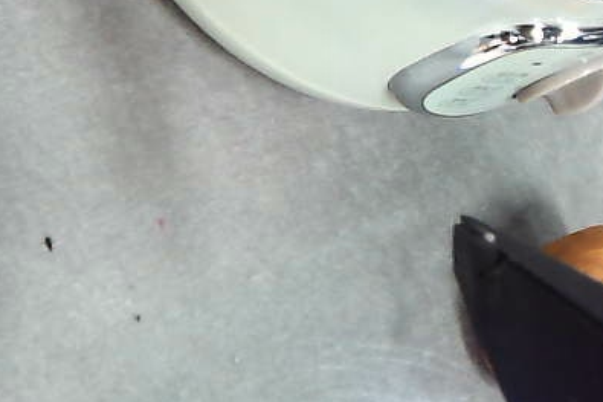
Sliding the camera sideways to get the potato out of the shot quickest, which way should it move, right or left?
Left.
Would a gripper entering from the right border of the photo reach the potato sooner than one entering from the left border?
Yes.
